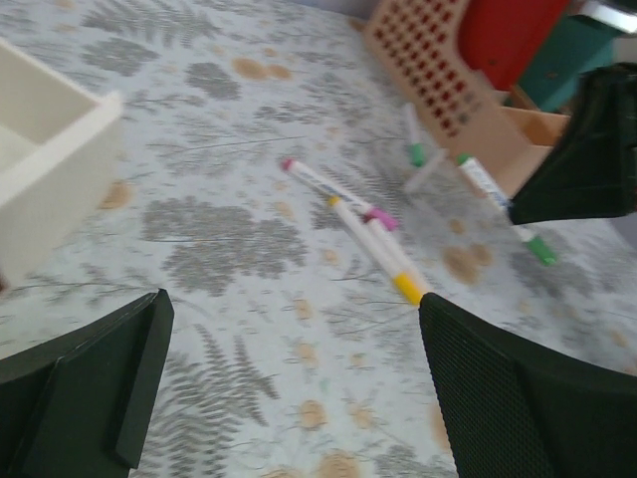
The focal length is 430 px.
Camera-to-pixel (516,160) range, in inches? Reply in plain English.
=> 19.5 in.
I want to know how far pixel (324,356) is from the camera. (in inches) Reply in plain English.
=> It's 12.2 in away.
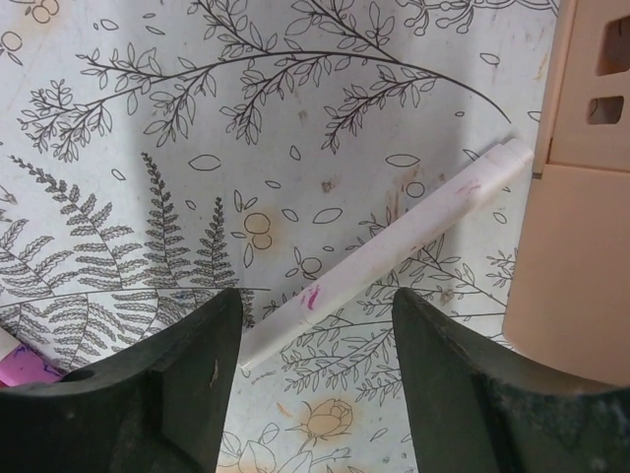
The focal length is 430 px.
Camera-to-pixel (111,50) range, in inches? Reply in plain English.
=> 5.3 in.
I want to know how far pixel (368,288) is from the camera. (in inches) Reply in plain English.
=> It's 6.2 in away.
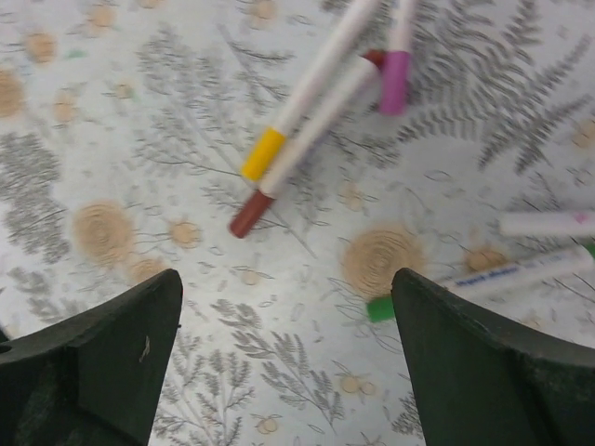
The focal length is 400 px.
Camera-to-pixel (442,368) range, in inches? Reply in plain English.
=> 4.0 in.
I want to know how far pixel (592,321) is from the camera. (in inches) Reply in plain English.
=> It's 8.6 in away.
